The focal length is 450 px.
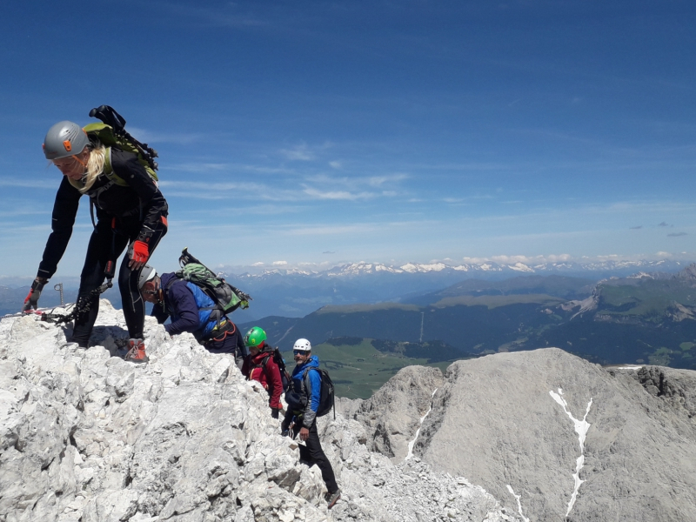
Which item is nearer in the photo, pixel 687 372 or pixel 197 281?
pixel 197 281

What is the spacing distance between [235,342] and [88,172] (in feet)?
18.8

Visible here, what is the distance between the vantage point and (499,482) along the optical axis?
24.9 m

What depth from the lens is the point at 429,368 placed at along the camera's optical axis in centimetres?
3275

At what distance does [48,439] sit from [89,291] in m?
3.41

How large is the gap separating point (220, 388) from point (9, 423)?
3888 millimetres

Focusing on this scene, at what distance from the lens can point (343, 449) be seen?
46.6 feet

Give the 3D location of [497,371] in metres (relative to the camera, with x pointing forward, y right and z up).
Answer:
(31.01, 10.02, -7.50)

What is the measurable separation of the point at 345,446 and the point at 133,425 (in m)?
8.34

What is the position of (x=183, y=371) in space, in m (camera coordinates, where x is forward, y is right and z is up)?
(8.90, -3.29, -2.21)

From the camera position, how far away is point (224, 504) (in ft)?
21.5

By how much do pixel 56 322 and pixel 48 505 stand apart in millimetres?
4164

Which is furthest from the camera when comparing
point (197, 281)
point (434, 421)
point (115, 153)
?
point (434, 421)

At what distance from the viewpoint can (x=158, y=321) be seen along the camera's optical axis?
35.7ft

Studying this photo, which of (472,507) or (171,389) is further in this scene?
(472,507)

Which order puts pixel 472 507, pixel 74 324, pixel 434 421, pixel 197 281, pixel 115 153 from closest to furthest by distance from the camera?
pixel 115 153, pixel 74 324, pixel 197 281, pixel 472 507, pixel 434 421

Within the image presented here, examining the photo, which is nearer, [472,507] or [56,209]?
[56,209]

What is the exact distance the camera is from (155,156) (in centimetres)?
804

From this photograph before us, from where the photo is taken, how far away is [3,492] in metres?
4.96

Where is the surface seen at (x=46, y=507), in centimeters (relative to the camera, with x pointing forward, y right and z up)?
(540, -368, -301)

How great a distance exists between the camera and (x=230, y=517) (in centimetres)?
652

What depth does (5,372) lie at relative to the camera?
6.22m

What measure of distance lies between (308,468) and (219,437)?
257 cm
